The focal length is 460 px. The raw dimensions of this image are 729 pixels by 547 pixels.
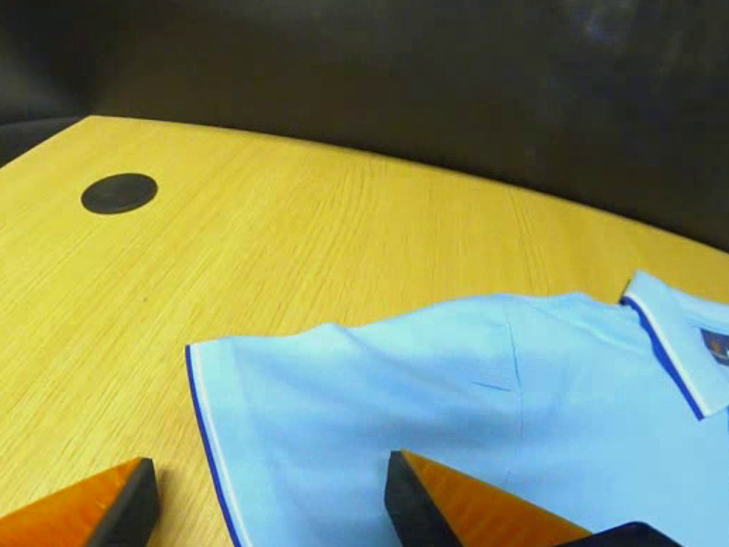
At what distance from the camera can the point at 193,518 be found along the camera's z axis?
11.7cm

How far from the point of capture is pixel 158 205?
0.239 m

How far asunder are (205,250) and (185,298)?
38 millimetres

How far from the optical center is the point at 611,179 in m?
0.321

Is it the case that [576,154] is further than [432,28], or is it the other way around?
[576,154]

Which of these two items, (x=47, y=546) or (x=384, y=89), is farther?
(x=384, y=89)

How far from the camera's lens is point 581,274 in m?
0.256

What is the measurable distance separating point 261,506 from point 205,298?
0.106 m

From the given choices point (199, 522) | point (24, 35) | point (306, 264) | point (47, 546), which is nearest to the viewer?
point (47, 546)

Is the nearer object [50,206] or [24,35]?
[50,206]

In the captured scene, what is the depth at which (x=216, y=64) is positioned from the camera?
29.1cm

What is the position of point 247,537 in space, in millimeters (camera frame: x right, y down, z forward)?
(-31, 91, 111)

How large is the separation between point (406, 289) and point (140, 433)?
138mm

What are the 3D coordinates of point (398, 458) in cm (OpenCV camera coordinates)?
(1.4, 6.9, 13.9)

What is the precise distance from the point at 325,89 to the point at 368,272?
17.4 cm

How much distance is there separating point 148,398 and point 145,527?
57mm

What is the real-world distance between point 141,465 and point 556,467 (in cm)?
15.0

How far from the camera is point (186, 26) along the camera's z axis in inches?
10.45

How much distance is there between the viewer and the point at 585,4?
222 millimetres

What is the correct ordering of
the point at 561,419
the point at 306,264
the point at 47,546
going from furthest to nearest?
the point at 306,264, the point at 561,419, the point at 47,546

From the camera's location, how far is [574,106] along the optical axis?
28.3 centimetres

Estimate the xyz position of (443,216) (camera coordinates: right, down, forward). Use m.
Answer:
(0.050, -0.040, 0.275)

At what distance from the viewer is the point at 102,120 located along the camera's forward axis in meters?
0.329
